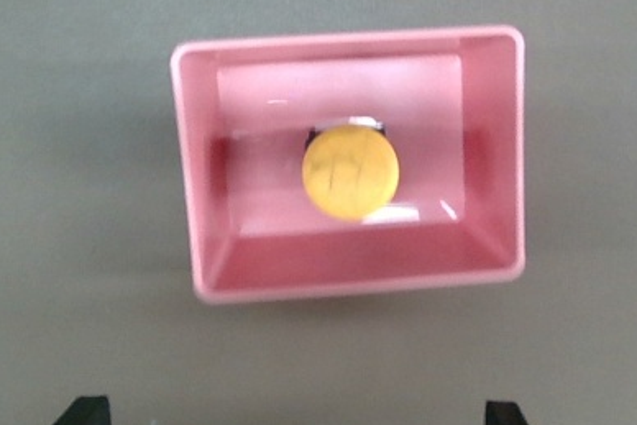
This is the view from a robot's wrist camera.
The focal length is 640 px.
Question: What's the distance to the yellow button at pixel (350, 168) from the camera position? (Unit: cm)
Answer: 25.0 cm

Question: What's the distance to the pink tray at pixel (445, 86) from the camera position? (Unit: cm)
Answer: 32.9 cm

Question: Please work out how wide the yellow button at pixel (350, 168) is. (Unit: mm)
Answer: 38 mm

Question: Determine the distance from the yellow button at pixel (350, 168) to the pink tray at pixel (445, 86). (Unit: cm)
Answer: 10.4 cm

